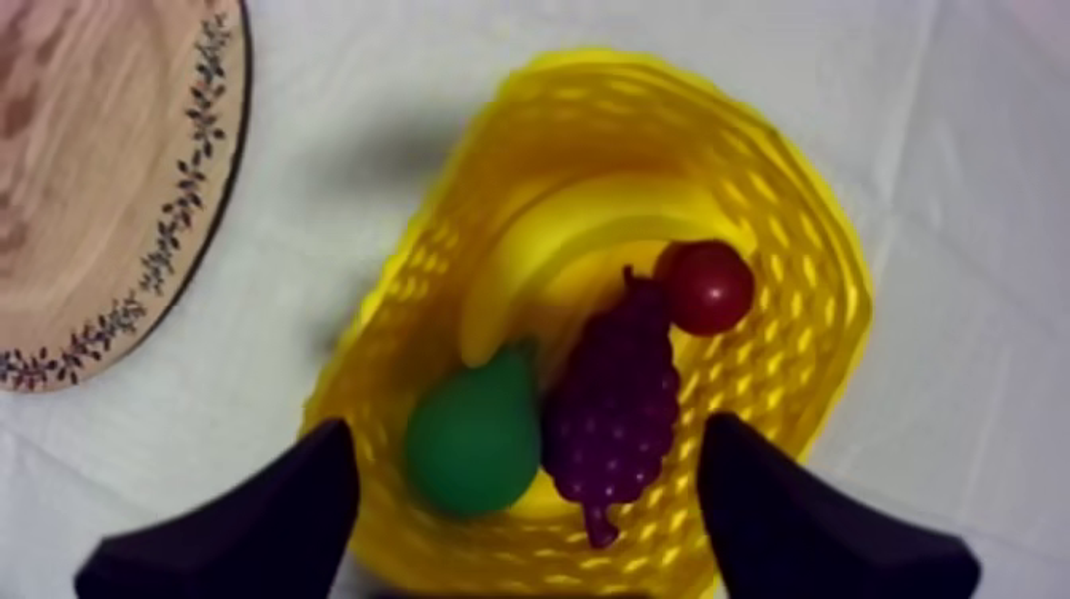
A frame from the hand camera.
How wide do my fingers need to spread to hold the small red fruit? Roughly is fine. -> ~4 centimeters
check: width of the green pear < 3 centimeters? Reply YES or NO. -> NO
Between the small red fruit and the green pear, which is at greater depth? -> the small red fruit
How far is the banana from where the picture was taken? Roughly is fine. -> ~28 centimeters
Give me the range from the camera to the yellow basket. Roughly is fine. -> ~26 centimeters
